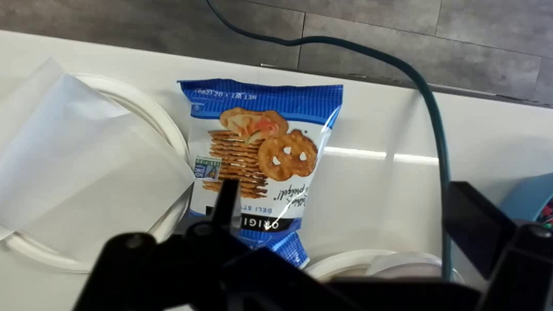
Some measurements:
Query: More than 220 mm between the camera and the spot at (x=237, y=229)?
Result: no
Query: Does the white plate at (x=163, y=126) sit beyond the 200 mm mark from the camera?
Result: yes
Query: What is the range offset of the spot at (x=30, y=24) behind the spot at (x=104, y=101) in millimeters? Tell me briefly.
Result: 752 mm, approximately.
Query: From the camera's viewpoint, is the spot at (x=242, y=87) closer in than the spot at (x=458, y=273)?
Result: yes
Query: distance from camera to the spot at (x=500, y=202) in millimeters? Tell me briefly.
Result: It's roughly 391 mm from the lens.
